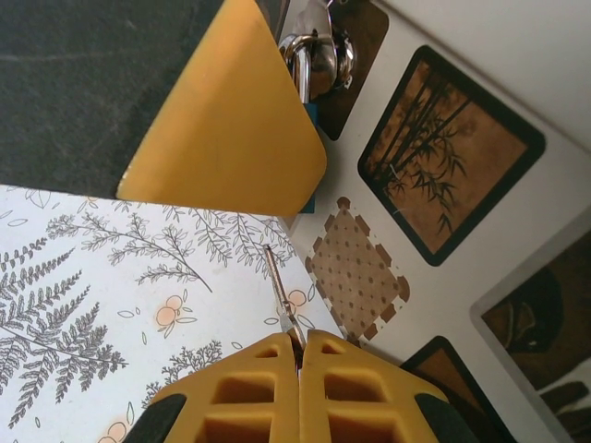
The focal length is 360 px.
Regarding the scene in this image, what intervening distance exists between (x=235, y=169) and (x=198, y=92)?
1.4 cm

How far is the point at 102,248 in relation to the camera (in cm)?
21.1

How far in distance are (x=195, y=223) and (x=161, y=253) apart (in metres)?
0.025

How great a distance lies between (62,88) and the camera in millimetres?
47

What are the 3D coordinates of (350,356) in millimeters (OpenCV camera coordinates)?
(12, 29, 78)

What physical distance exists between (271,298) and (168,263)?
2.47 inches

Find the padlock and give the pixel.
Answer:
(319, 60)

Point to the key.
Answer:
(282, 295)

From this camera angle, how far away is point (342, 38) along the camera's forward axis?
79mm

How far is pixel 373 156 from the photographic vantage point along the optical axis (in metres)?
0.073

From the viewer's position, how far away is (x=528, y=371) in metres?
0.052

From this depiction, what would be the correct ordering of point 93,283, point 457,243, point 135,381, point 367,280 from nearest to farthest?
point 457,243 < point 367,280 < point 135,381 < point 93,283

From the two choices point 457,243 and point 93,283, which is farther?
point 93,283

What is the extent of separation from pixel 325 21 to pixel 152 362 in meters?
0.163

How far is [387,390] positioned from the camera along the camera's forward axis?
0.214 feet

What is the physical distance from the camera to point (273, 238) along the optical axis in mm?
202

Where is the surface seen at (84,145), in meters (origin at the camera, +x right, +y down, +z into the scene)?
(-0.029, -0.010, 0.049)

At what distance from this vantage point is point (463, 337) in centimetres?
6.1

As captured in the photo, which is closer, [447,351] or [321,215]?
[447,351]
